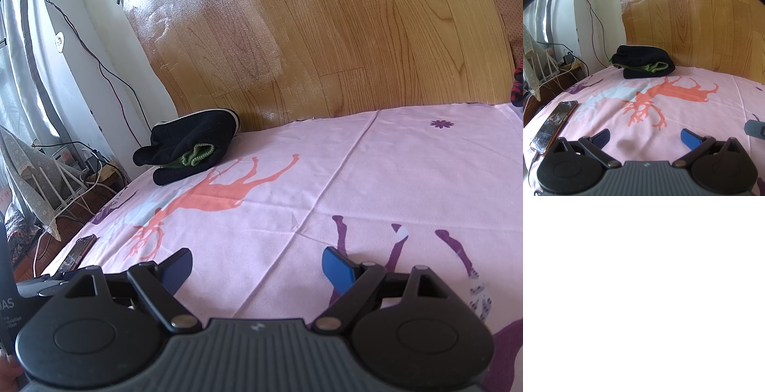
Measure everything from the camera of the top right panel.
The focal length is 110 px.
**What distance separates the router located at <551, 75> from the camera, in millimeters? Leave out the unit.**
410

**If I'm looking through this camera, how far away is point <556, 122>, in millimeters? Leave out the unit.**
173

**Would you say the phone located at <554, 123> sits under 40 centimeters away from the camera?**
yes

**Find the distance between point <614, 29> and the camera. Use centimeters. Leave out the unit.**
48.9

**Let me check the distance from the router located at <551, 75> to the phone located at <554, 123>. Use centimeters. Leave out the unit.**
42.2

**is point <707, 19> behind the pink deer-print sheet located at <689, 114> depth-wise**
yes

